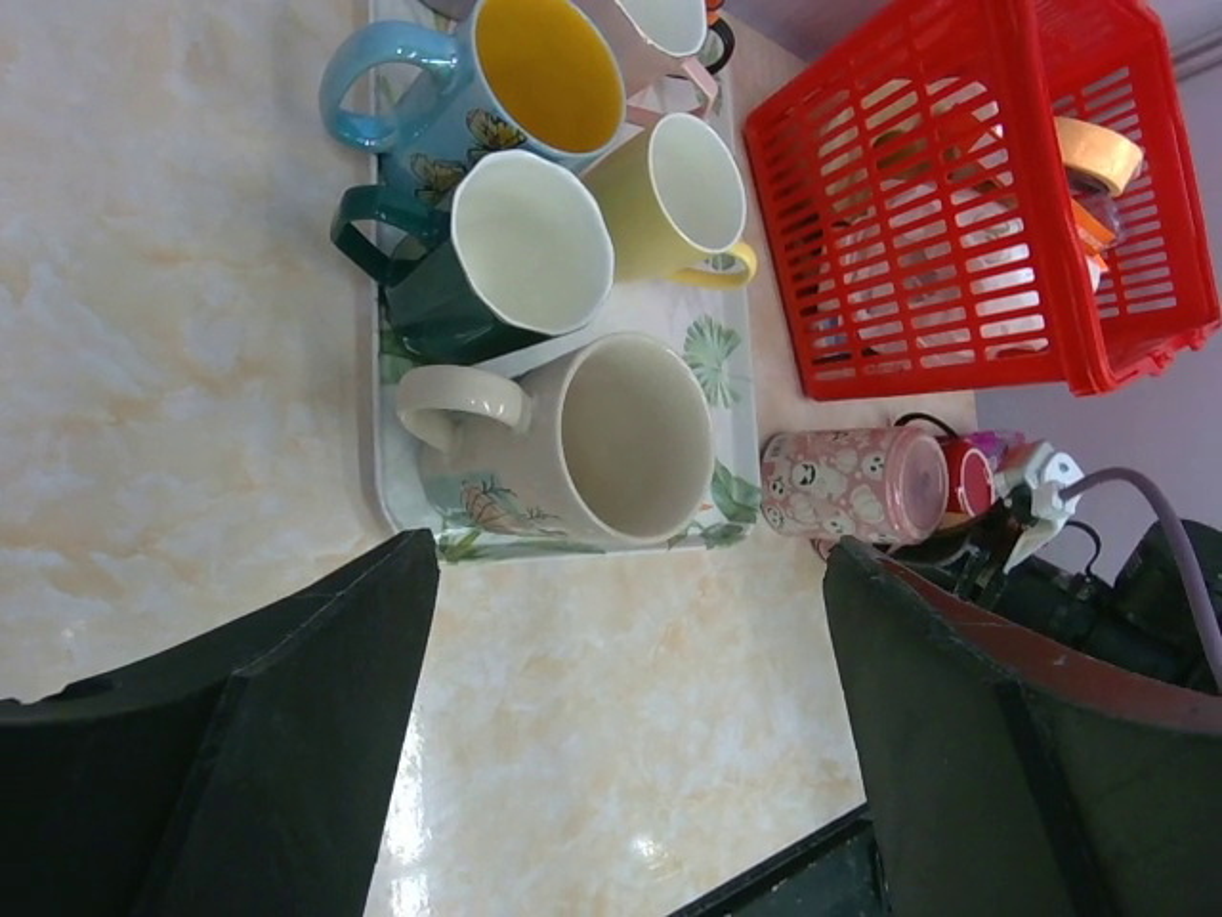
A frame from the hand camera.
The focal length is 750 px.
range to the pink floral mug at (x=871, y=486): 55 centimetres
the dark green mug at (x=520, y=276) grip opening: 8 centimetres
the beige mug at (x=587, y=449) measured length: 15 centimetres
